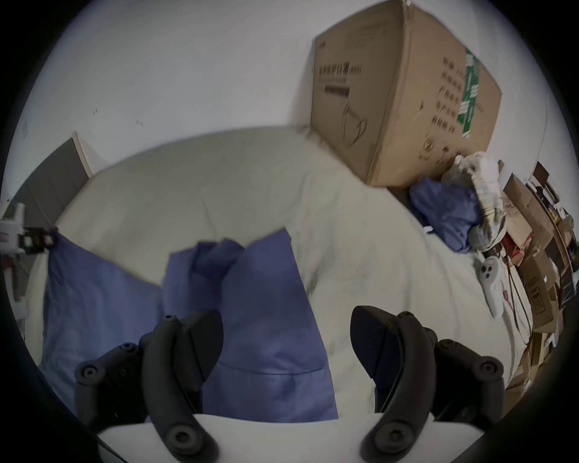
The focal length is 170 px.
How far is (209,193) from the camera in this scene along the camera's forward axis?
336 millimetres

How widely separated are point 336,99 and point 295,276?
57.7 centimetres

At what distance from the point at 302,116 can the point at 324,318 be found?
906 mm

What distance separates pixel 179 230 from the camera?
264 millimetres

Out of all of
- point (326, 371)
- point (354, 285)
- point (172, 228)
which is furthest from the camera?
point (172, 228)

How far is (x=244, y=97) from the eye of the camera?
2.088ft

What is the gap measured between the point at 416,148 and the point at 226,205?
0.448 m

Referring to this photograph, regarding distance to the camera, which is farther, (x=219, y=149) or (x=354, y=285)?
(x=219, y=149)

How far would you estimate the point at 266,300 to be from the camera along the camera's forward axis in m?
0.183

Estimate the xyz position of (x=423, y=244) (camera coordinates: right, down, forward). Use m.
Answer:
(0.253, 0.023, 0.259)

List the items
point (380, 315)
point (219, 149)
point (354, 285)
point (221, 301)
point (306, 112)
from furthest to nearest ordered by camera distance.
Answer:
1. point (306, 112)
2. point (219, 149)
3. point (354, 285)
4. point (221, 301)
5. point (380, 315)

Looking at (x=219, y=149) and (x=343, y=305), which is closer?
(x=343, y=305)

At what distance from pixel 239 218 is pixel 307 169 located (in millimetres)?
229

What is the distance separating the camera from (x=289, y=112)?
733mm

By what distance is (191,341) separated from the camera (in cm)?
6.4

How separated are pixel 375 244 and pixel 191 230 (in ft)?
1.018

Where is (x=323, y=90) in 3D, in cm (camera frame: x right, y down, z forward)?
(13.7, -56.7, 52.5)

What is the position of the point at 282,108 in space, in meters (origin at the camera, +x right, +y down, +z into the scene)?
(-0.036, -0.615, 0.712)

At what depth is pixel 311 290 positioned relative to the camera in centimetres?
20.5

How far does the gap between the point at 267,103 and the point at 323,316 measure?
89.3cm

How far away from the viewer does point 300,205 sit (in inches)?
12.37

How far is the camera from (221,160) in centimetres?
45.0

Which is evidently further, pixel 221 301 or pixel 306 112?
pixel 306 112
